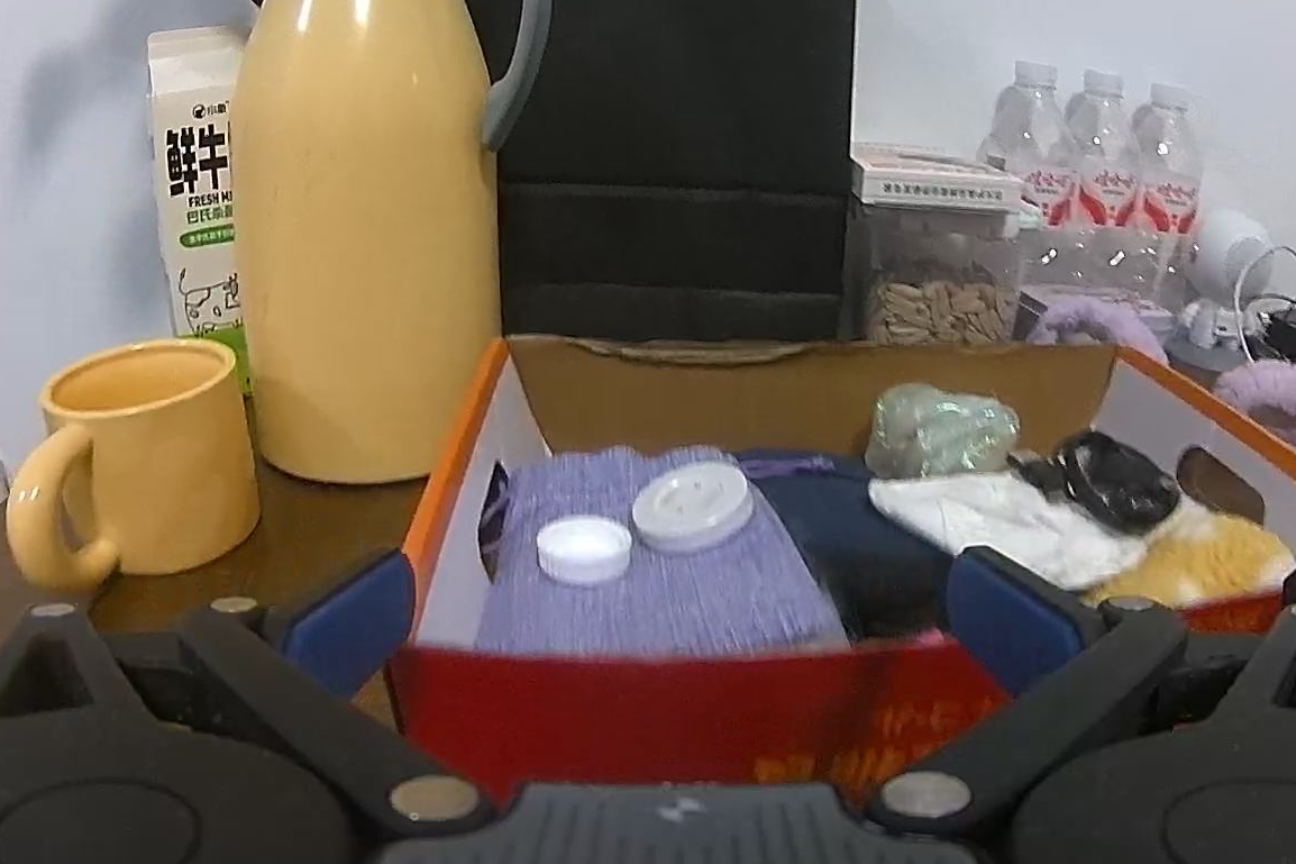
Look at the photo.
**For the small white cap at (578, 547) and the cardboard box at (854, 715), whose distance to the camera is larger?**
the small white cap

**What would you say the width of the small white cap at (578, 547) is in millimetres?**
around 29 mm

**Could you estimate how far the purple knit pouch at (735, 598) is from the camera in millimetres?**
around 230 mm

